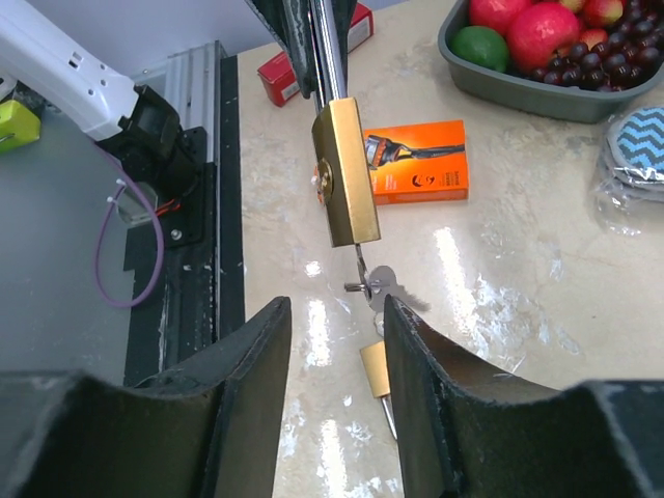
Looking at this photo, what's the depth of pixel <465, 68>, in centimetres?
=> Approximately 49 cm.
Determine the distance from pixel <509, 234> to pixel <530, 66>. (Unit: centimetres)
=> It's about 21 cm.
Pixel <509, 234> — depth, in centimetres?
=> 45 cm.
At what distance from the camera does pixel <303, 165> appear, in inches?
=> Looks like 22 in.
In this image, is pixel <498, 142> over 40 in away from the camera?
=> Nope.
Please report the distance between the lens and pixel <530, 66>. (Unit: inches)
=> It's about 19 in away.
